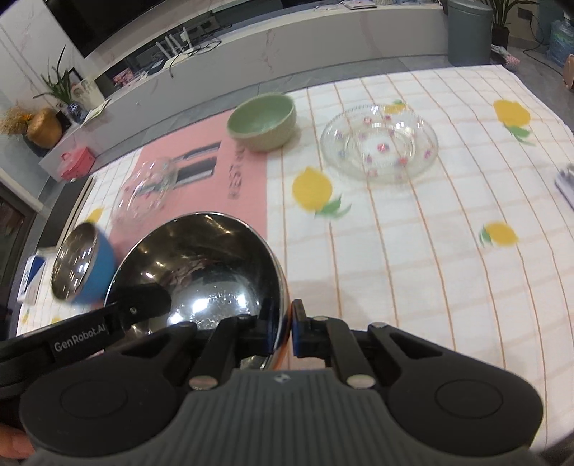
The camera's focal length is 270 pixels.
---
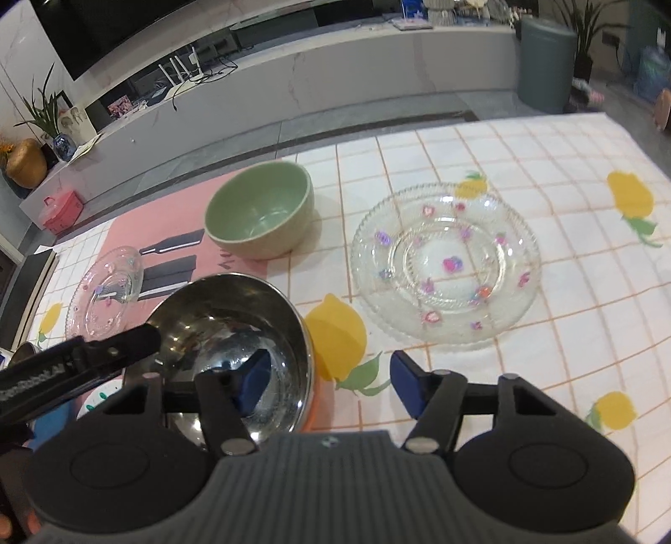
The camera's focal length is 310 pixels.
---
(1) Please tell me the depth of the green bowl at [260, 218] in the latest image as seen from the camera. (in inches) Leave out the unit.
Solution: 11.3
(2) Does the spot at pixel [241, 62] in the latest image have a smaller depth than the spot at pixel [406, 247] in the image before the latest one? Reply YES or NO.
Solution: NO
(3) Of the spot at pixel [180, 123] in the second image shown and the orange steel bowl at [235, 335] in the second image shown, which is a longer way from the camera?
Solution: spot at pixel [180, 123] in the second image shown
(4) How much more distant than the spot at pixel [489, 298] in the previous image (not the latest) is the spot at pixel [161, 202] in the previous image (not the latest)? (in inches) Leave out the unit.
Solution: 7.6
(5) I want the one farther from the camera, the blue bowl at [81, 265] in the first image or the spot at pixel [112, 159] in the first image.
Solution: spot at pixel [112, 159] in the first image
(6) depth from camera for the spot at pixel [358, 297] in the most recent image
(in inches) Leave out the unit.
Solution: 9.3
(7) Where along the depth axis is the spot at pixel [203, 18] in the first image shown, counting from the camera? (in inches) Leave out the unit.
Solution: 43.2
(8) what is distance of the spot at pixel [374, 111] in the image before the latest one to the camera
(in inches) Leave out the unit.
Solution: 13.4
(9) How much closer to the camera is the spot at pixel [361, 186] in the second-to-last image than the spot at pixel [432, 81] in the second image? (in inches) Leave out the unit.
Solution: 31.5
